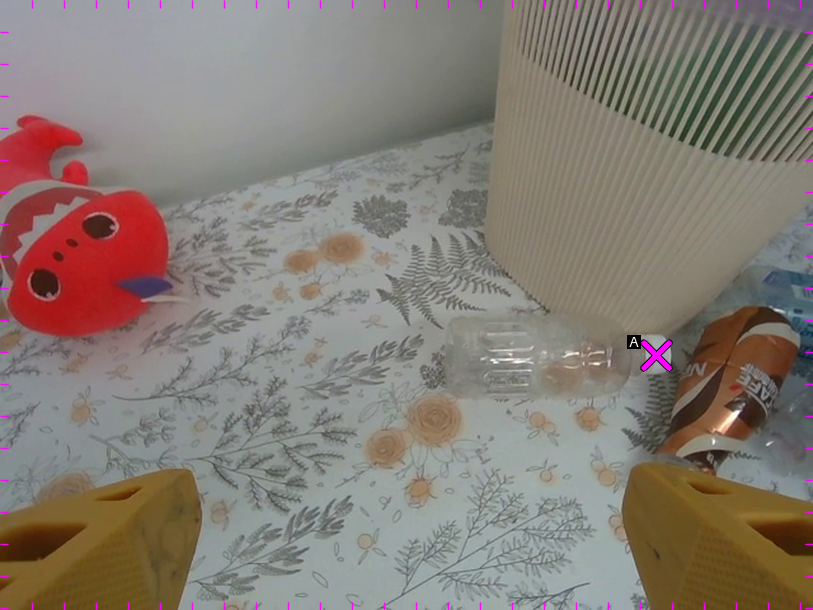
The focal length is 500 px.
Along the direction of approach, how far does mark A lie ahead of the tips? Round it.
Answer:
Something like 10 inches.
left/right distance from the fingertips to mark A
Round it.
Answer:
That's 7 inches right.
